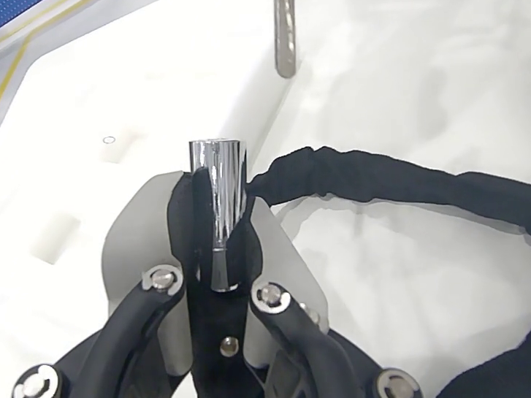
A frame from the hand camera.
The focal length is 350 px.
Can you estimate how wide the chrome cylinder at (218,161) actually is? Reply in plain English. The physical width of the chrome cylinder at (218,161) comes out to 0.6 in.
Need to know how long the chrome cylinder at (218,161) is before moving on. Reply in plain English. The length of the chrome cylinder at (218,161) is about 1.8 in.
